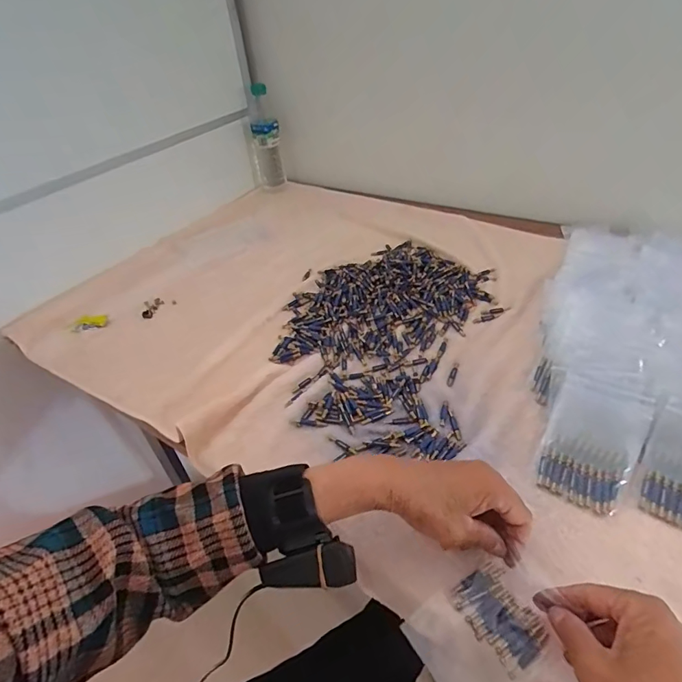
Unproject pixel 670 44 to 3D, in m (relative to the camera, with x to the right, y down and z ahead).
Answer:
(0.853, -0.766, 1.120)

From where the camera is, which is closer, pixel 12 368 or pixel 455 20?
pixel 12 368

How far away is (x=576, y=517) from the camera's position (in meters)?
0.38

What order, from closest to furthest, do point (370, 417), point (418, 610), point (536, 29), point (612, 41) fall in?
point (418, 610) < point (370, 417) < point (536, 29) < point (612, 41)

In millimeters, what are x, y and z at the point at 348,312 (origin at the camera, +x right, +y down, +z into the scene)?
(11, -42, 633)

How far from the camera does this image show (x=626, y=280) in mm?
552

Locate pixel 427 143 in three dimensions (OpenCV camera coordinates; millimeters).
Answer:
(217, -494, 1084)

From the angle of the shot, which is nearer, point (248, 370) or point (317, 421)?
point (317, 421)

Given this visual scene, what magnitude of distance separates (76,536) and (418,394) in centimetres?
35.1

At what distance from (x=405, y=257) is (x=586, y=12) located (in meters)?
0.78

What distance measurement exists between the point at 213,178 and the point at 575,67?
3.027 feet

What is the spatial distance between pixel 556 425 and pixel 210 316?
497 millimetres

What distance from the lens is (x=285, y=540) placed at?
1.117ft

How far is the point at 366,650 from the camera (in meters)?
0.57

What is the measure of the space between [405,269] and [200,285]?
1.160 ft

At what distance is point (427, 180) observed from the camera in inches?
46.23

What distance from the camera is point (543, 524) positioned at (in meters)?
0.38

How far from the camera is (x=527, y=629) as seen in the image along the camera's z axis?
0.32m

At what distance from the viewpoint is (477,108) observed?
104.1 cm

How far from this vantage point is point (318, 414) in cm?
49.6

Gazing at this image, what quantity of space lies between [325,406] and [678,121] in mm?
1398

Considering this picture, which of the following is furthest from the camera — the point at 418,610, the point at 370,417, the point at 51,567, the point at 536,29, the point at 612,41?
the point at 612,41

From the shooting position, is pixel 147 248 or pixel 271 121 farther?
pixel 271 121
